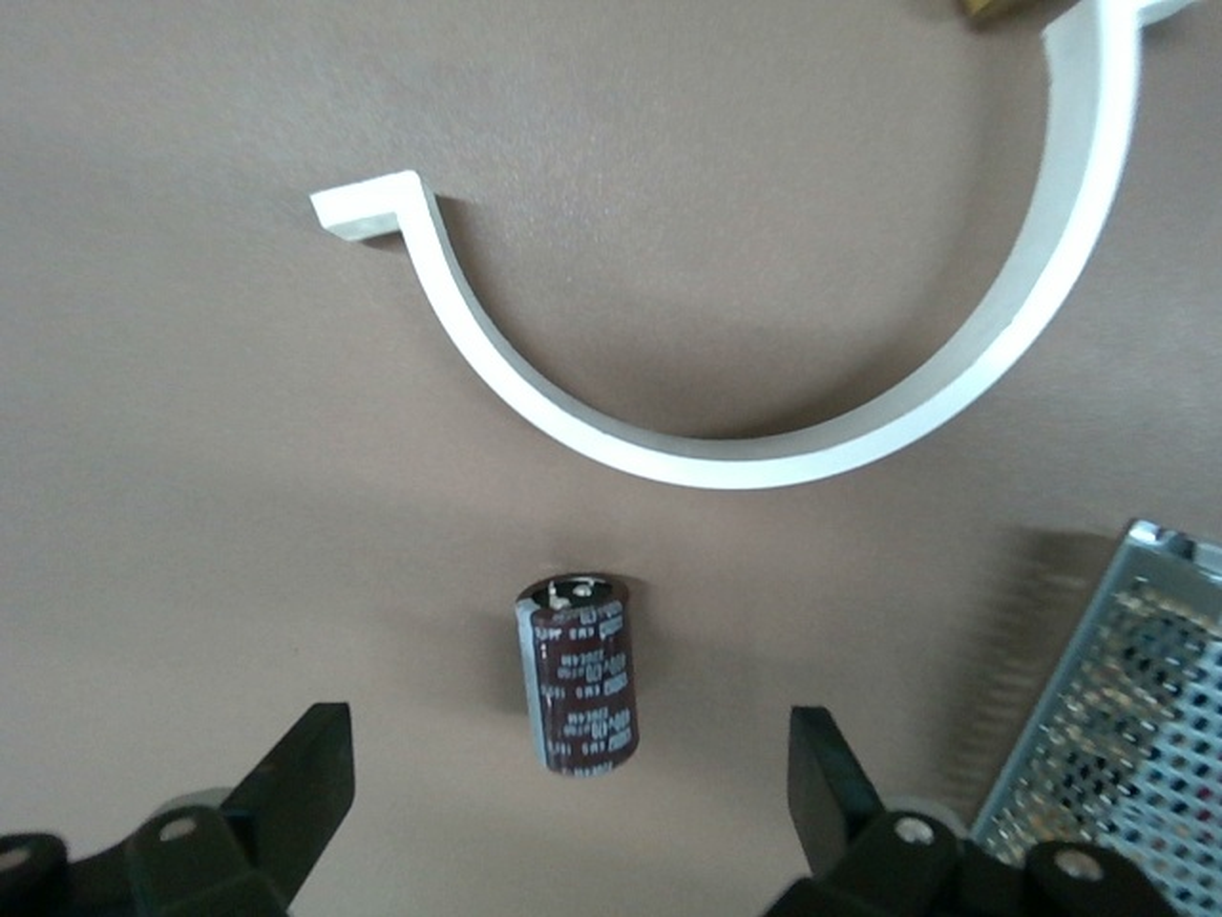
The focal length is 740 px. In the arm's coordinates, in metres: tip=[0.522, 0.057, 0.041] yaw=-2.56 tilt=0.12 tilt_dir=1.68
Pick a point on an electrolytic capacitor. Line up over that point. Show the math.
Electrolytic capacitor: pixel (579, 675)
Spot straight below the gripper: (582, 691)
Offset right in the image ≈ 0.000 m
Offset up in the image ≈ 0.005 m
Image right, in the arm's axes = (cos(yaw), sin(yaw)) = (cos(-2.56), sin(-2.56)) = (-0.836, -0.549)
Image up, in the arm's axes = (-sin(yaw), cos(yaw)) = (0.549, -0.836)
Move = offset right * image right + offset up * image up = 0.000 * (-0.836, -0.549) + 0.005 * (0.549, -0.836) = (0.003, -0.004) m
New position = tip + move = (0.522, 0.057) + (0.003, -0.004) = (0.525, 0.053) m
Distance to move = sqrt(0.003^2 + (-0.004)^2) = 0.005 m
Lined up before the move (within 0.02 m)? 0.005 < 0.02, so yes
